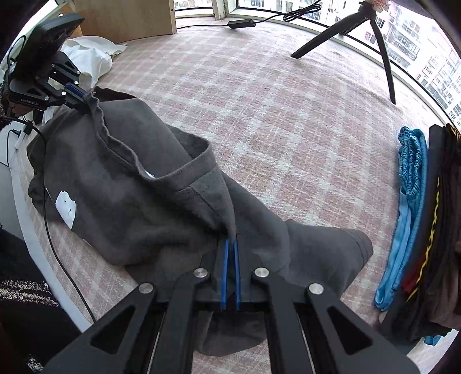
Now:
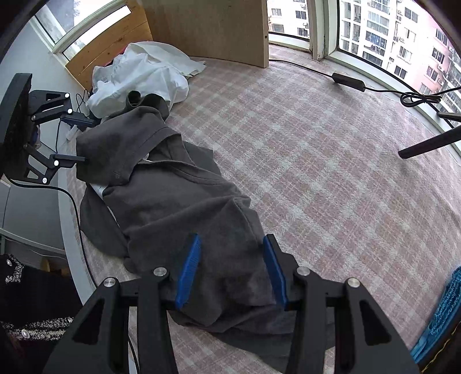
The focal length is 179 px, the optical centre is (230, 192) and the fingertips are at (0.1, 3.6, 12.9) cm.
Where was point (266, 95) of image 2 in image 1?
[172, 48]
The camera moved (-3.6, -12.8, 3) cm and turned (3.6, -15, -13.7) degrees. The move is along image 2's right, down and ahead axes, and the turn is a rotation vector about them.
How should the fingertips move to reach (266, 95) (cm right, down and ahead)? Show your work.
Match in image 1: (172, 48)
Lens distortion: too large to triangulate
Depth: about 27.0 cm
Right of the camera: about 6.1 cm
Down from the camera: about -16.8 cm
Offset = (right, down, depth) - fingertips = (6.1, -16.8, 27.0) - (0.1, 3.6, 12.9) = (6.0, -20.4, 14.1) cm
Between the fingers? no
